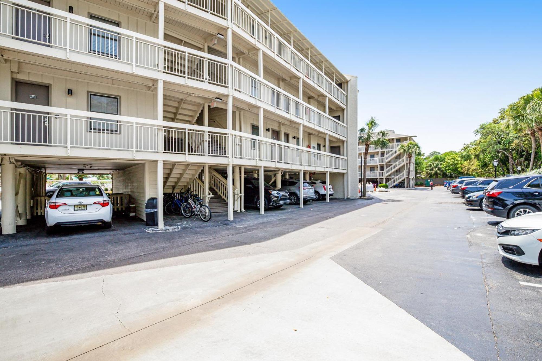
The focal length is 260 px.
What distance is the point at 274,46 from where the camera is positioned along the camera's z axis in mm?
15430

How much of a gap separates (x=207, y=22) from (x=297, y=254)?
10722 mm

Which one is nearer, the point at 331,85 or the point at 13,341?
the point at 13,341

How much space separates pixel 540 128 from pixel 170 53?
24022 mm

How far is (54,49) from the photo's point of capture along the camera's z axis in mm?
7738

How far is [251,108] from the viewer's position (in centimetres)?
1425

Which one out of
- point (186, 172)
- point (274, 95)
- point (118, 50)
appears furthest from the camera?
point (274, 95)

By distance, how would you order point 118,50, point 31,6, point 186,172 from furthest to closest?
point 186,172
point 118,50
point 31,6

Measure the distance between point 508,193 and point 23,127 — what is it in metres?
16.3

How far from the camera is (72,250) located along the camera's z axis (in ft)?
21.6

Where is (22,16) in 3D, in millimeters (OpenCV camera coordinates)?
(-7768, -5131, 8203)

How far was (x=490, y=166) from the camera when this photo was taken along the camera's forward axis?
4012 cm

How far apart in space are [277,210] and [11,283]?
11.5 m

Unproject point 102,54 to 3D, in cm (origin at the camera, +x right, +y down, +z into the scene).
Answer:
(-615, -461, 955)

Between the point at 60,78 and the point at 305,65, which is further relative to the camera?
the point at 305,65

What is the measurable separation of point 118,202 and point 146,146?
620 centimetres

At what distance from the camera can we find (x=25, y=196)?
34.7 ft

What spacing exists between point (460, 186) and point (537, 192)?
15.6 m

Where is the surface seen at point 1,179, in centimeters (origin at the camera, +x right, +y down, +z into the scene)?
(-846, -3, 824)

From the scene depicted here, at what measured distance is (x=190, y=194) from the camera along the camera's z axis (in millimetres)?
11977

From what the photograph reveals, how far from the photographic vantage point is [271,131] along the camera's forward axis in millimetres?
18516

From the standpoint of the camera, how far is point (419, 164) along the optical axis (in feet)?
232

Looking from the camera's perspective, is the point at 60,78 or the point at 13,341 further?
the point at 60,78
